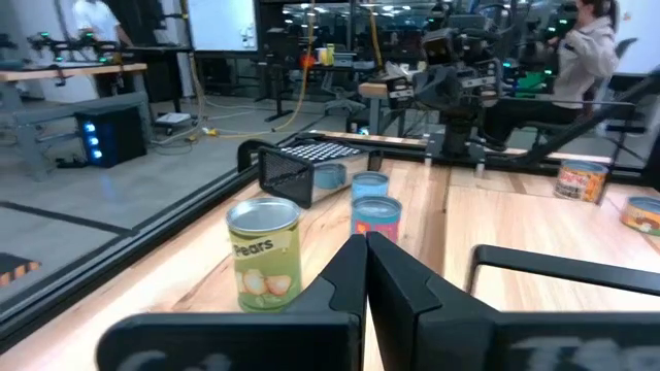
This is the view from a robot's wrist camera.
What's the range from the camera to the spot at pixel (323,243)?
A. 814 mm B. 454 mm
B
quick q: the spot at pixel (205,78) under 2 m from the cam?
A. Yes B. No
B
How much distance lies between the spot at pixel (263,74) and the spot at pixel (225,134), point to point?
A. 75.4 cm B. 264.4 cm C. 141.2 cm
C
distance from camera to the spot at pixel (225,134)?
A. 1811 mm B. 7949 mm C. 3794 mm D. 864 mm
C
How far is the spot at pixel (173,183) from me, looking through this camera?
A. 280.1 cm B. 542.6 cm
A
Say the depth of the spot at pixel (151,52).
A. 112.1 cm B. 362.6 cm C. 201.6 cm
B
